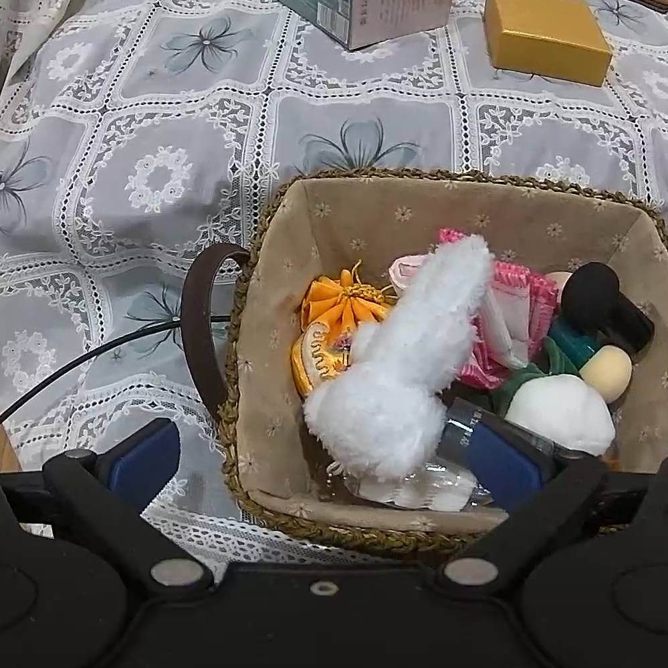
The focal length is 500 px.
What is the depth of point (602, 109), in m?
0.270
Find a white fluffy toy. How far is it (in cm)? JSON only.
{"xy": [375, 417], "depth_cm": 18.1}
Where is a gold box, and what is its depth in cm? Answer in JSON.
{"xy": [535, 31], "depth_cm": 27.7}
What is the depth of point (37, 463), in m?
0.265
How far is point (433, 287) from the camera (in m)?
0.203
